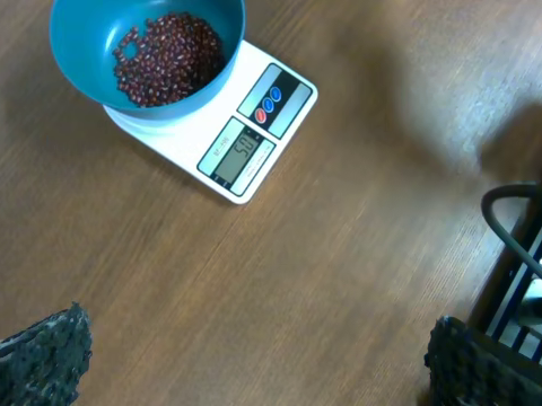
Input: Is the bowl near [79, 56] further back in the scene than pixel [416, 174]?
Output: no
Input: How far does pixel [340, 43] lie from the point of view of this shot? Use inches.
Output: 16.7 inches
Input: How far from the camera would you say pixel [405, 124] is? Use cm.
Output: 40.5 centimetres
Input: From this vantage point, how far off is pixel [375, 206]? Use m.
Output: 0.388 metres
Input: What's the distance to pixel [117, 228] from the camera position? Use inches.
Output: 15.0 inches
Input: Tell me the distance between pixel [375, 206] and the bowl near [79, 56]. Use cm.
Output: 32.3 centimetres
